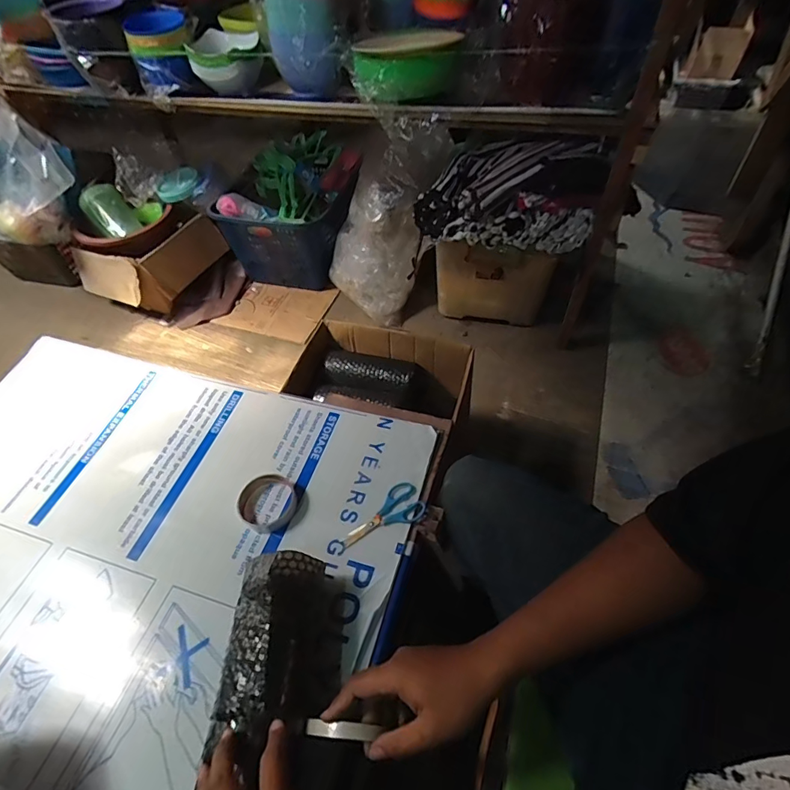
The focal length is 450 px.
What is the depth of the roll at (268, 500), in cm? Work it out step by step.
Edge pixels: (237, 502), (299, 502)
True span ≈ 9.0 cm
Apparent span = 299 - 237 = 62 px
Distance = focal length × true span / apparent span = 450 × 9.0 / 62 = 65.3 cm
